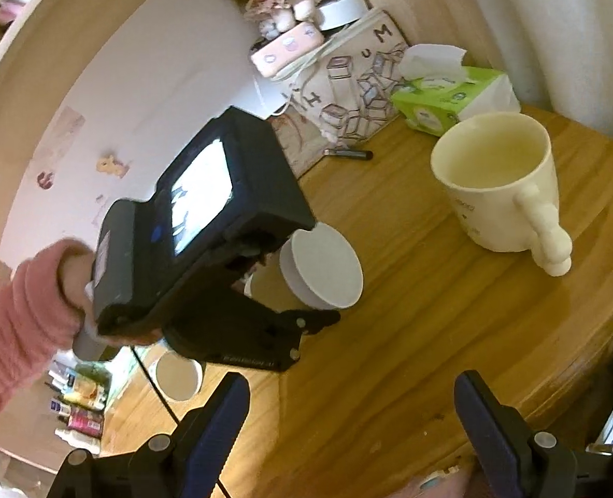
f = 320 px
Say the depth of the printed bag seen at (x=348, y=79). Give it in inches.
16 in
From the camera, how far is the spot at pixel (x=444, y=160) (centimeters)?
23 cm
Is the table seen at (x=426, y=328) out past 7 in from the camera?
Yes
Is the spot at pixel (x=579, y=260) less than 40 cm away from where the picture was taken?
Yes
